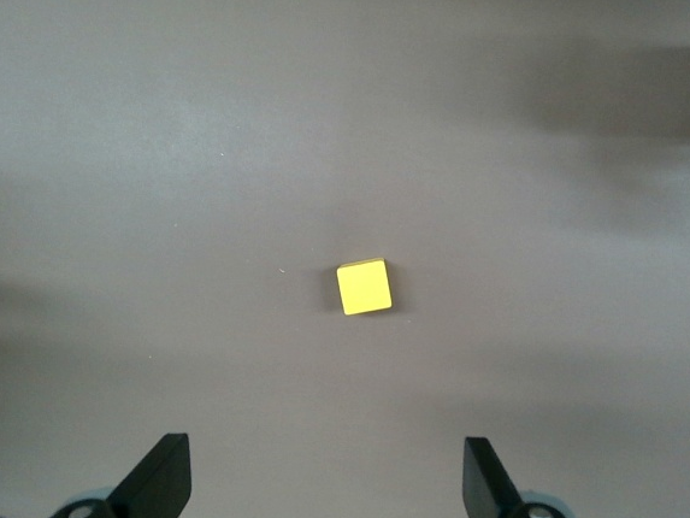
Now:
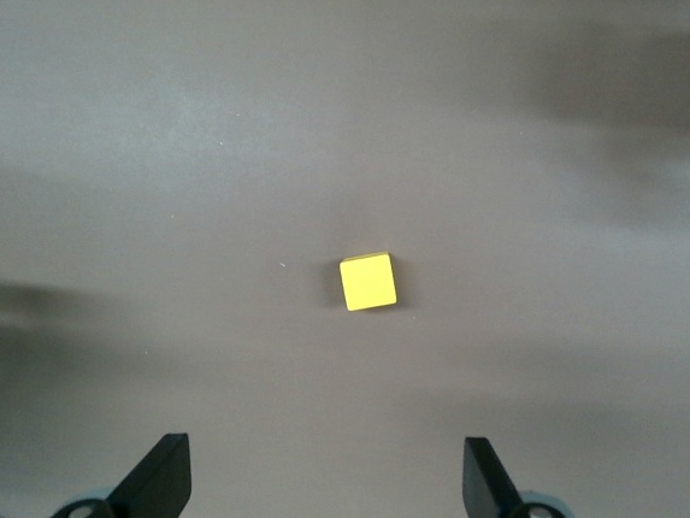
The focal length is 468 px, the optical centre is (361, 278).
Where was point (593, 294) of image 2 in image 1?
[582, 298]
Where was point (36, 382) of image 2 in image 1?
[43, 386]
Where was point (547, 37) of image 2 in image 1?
[535, 52]
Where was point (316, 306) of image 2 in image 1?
[314, 311]
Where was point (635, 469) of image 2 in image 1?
[625, 467]
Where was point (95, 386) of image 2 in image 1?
[100, 390]
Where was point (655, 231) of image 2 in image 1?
[641, 237]
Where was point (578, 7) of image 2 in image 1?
[564, 23]
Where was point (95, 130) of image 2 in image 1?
[101, 142]
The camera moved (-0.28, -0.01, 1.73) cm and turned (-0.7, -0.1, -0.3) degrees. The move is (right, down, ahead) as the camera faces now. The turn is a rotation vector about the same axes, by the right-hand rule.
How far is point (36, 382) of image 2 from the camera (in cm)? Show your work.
Same point in image 1: (43, 386)
Lens distortion: small
Corrected for the turn = (43, 386) rotated by (0.7, 0.1, 0.3) degrees = (45, 378)
Parallax in x = 45 - 36 = 9 px, too small to triangulate
Estimated depth ~ 53.9 cm
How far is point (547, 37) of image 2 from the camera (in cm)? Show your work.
Same point in image 1: (535, 52)
Lens distortion: small
Corrected for the turn = (535, 52) rotated by (0.7, 0.1, 0.3) degrees = (538, 46)
Parallax in x = 538 - 547 = -9 px, too small to triangulate
Estimated depth ~ 46.8 cm
